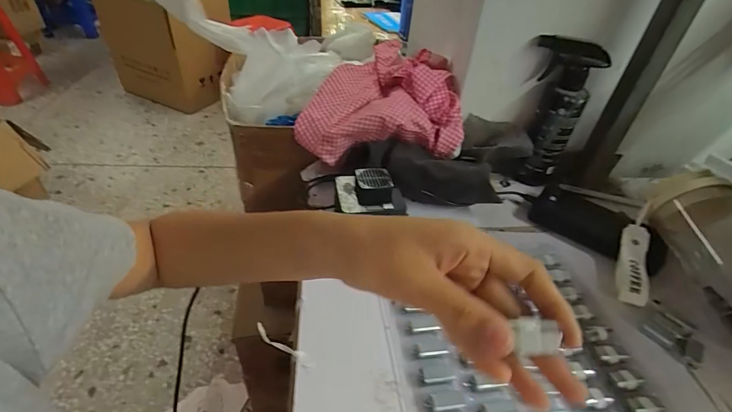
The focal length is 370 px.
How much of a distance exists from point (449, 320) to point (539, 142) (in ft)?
1.426

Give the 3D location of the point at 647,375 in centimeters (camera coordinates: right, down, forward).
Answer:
(25.3, 15.2, 33.6)

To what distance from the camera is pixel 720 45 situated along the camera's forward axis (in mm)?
505

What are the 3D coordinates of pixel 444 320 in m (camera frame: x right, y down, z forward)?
(0.038, 0.056, 0.182)

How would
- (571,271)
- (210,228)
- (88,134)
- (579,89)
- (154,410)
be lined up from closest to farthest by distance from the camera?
(210,228) < (571,271) < (579,89) < (154,410) < (88,134)

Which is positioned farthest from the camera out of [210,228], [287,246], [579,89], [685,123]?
[685,123]

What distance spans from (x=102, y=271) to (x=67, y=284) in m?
0.022

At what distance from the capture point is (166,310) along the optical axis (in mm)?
1170

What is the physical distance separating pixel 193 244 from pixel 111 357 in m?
1.021

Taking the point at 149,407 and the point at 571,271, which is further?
the point at 149,407

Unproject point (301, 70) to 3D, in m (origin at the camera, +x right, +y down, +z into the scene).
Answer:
(-0.111, -0.233, 0.643)

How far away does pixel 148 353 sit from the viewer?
3.522ft

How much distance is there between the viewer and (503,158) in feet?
1.845

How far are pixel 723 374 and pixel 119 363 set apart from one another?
1.254 m

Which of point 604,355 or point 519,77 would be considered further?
point 519,77

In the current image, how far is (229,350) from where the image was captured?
1.094 meters

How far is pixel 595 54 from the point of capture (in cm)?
46.4

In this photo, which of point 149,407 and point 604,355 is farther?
point 149,407

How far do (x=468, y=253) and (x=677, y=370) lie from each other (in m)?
0.313

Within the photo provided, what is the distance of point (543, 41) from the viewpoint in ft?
1.571

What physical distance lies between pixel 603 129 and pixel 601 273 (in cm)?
22.0

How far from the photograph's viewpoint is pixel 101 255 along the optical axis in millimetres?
239

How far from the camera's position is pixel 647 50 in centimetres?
45.8
